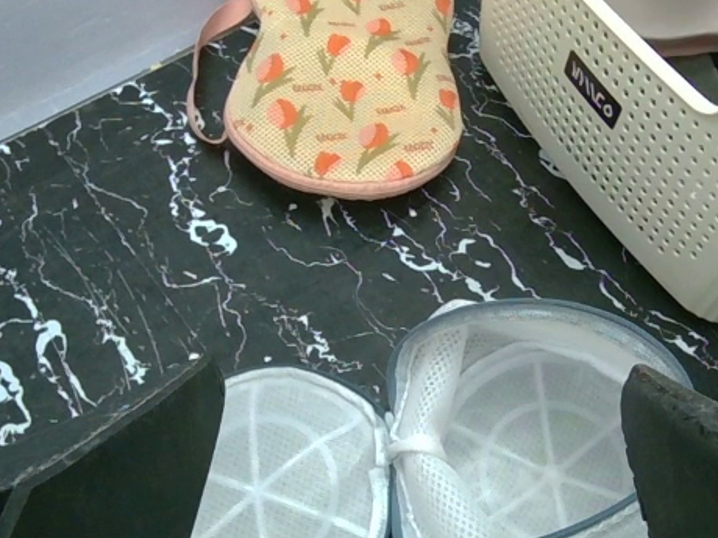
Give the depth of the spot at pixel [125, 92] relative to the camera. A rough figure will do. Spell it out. fifty-nine centimetres
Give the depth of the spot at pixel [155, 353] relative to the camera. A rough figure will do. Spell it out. forty-six centimetres
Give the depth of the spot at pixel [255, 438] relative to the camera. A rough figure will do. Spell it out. forty centimetres
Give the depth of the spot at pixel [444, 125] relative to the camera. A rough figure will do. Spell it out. fifty-one centimetres
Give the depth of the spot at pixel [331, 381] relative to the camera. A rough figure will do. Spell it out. forty-four centimetres
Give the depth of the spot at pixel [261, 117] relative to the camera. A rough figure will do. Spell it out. fifty-one centimetres
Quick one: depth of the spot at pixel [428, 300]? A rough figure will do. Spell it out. forty-seven centimetres
